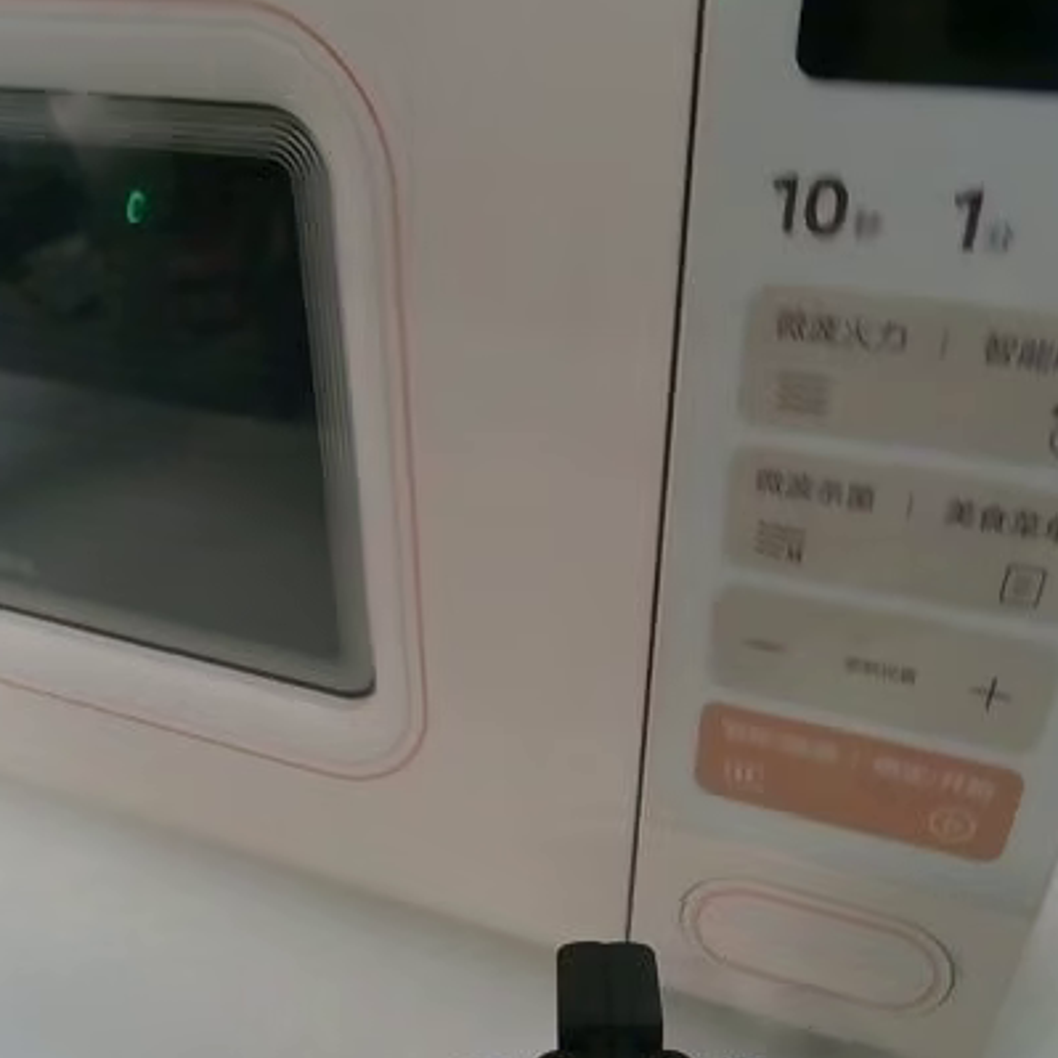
Taking its longest dimension, the button measures about 2.2 inches.
